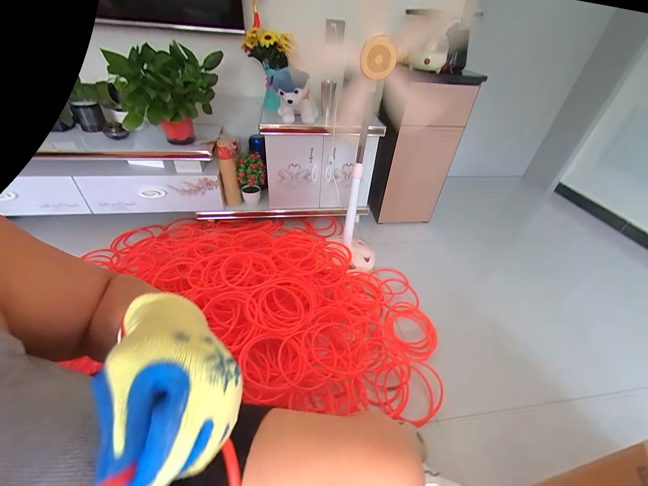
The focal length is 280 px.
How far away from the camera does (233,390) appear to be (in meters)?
0.197

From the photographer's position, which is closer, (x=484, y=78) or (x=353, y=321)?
(x=353, y=321)

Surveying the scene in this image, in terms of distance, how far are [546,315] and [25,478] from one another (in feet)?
7.061

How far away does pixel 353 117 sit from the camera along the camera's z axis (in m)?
1.103

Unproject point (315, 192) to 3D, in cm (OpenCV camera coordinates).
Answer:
(-4.3, -24.7, 134.5)

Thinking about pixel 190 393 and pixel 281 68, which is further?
pixel 281 68

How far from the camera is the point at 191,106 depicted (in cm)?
105.2

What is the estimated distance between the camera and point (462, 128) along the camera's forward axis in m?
1.238

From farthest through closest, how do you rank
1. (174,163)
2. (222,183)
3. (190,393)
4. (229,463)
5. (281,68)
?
1. (222,183)
2. (174,163)
3. (281,68)
4. (229,463)
5. (190,393)

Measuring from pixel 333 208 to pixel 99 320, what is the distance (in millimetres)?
1157

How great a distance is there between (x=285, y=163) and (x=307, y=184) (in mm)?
148

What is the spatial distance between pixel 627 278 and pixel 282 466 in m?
2.110

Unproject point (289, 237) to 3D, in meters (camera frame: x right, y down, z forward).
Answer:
(-0.140, -0.021, 1.124)

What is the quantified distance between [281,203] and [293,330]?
2.405 ft

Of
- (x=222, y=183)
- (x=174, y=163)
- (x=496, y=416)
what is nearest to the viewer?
(x=496, y=416)

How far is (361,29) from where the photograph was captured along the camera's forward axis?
0.583m

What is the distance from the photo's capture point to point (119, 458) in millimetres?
146

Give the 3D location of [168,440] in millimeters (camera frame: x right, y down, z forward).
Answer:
(-88, 111, 155)

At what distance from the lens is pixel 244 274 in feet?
3.203

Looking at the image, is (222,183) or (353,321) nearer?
(353,321)

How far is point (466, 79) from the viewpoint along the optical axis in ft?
3.612

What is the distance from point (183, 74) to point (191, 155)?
30.1cm

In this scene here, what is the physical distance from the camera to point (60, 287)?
0.881 ft
